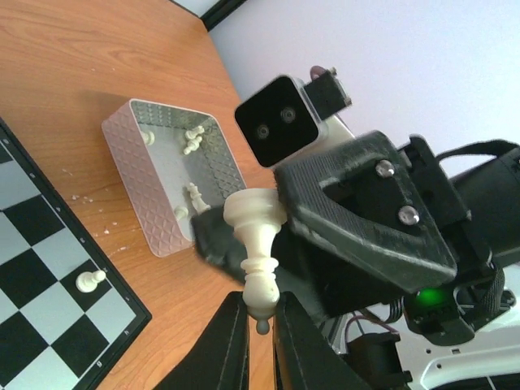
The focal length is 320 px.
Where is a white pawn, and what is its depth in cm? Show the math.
Pixel: (253, 210)
Opposite edges: (248, 189), (276, 303)
Span in the image = sqrt((276 - 248)^2 + (303 - 189)^2) = 117 px
Actual span ≈ 3.3 cm
Distance from the camera = focal length * actual span / span in the image = 320 * 3.3 / 117 = 9.0 cm
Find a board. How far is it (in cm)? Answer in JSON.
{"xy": [63, 336], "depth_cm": 22.3}
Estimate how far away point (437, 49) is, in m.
0.628
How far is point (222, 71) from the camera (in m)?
0.721
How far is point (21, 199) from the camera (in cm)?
23.8
